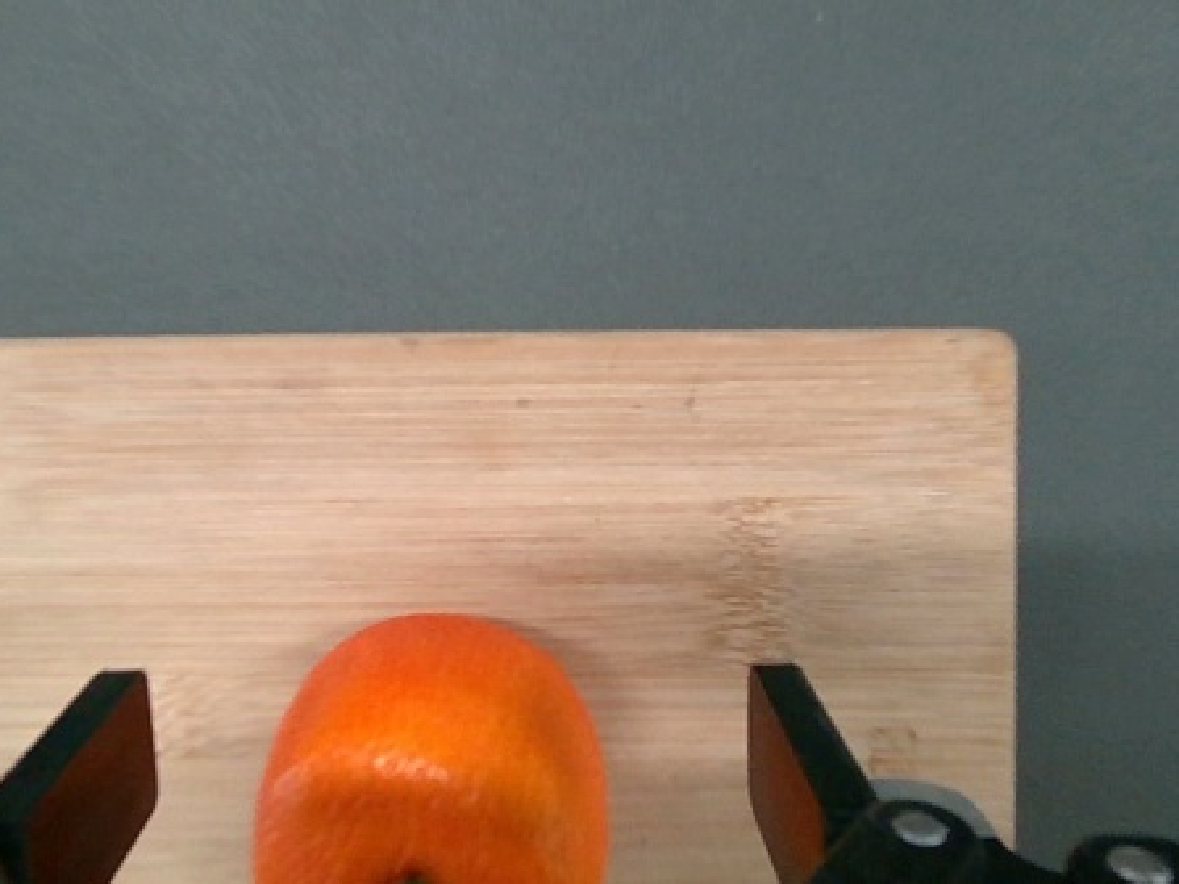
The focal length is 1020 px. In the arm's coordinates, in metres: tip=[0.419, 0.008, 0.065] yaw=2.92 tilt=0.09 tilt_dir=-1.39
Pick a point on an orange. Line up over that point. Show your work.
Orange: at (432, 824)
Going straight down, the gripper lands at: (461, 707)
Error right in the picture ~ -0.003 m
Error up in the picture ~ -0.014 m
Picture right, in the arm's axes = (cos(yaw), sin(yaw)) = (cos(2.92), sin(2.92)) = (-0.976, 0.220)
Picture up, in the arm's axes = (-sin(yaw), cos(yaw)) = (-0.220, -0.976)
Move = error right * picture right + error up * picture up = -0.003 * (-0.976, 0.220) + (-0.014) * (-0.220, -0.976) = (0.006, 0.013) m
Goal = tip + move = (0.419, 0.008) + (0.006, 0.013) = (0.425, 0.021) m
Length of the move = sqrt(0.006**2 + 0.013**2) = 0.014 m
Already lined up (within 0.02 m)? 0.014 < 0.02, so yes
